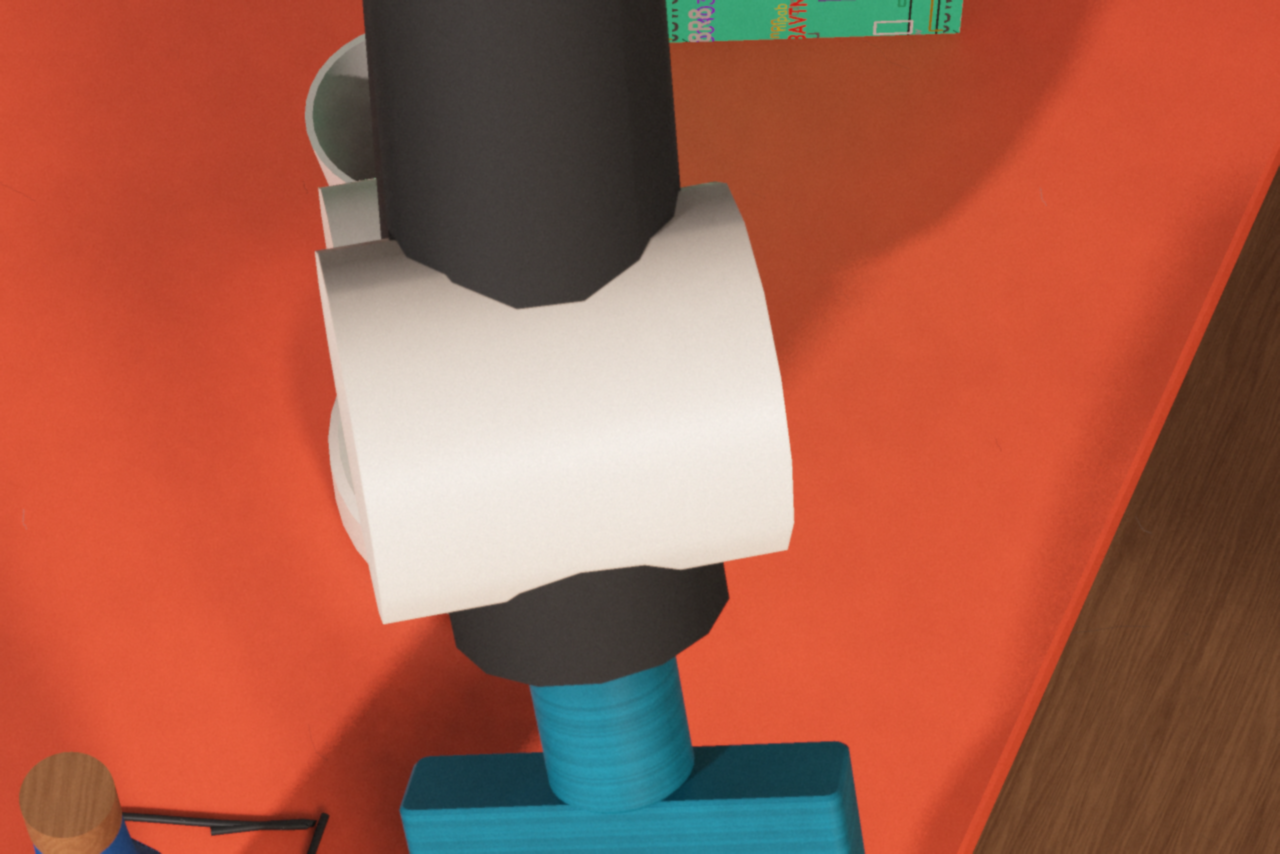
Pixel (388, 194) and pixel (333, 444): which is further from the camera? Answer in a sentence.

It's pixel (333, 444).

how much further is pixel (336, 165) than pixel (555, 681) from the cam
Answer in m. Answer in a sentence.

The gap is 0.47m.

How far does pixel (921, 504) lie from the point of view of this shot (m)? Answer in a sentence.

It's about 1.47m away.

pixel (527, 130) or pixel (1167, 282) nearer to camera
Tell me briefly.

pixel (527, 130)

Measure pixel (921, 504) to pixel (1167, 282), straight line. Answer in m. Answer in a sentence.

It's about 0.15m.

